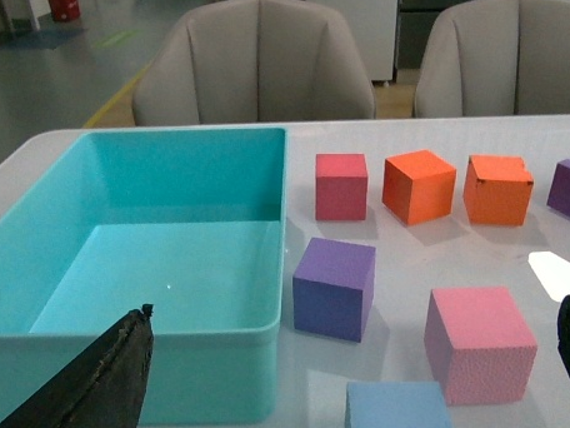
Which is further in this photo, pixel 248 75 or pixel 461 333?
pixel 248 75

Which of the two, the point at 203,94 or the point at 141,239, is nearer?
the point at 141,239

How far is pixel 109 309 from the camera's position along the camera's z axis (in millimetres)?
480

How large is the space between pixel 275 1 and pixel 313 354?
82.1 cm

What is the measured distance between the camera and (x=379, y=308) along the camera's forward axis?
468mm

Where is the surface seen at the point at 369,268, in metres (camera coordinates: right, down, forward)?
(0.070, 0.045, 0.415)

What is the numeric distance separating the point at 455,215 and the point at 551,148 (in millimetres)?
274

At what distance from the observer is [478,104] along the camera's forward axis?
101.7cm

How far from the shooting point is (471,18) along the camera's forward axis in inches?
38.64

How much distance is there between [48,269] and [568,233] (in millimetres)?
555

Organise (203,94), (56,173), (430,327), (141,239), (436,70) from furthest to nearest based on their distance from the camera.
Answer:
(203,94) > (436,70) > (141,239) > (56,173) > (430,327)

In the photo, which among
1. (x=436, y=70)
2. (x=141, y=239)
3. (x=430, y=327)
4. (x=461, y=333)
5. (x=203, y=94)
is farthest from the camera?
(x=203, y=94)

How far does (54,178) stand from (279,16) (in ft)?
2.173

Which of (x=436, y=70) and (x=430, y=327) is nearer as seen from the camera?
(x=430, y=327)

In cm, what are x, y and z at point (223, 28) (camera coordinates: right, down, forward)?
(-12.9, -38.7, 103.0)

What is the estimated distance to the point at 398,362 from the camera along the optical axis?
16.23 inches

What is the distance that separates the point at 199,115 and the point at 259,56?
0.181 m

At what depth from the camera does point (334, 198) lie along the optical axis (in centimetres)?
57.2

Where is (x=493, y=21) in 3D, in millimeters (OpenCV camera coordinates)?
(422, -389, 984)

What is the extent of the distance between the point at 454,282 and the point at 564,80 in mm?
710

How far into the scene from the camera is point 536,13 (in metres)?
0.984

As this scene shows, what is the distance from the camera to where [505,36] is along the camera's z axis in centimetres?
99.0

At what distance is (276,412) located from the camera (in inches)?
14.89
